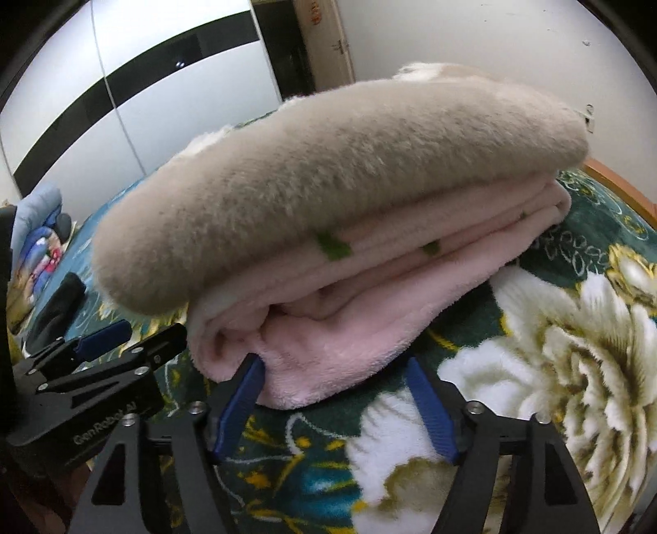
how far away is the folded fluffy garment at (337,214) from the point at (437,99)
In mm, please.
approx 70 mm
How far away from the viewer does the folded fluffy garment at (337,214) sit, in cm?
Estimated at 8.9 cm.
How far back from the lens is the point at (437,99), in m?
Its depth is about 0.079 m.
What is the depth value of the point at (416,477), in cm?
8.4 cm.
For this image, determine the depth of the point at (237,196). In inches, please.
Looks like 3.0 in.
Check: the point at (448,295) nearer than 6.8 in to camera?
Yes.
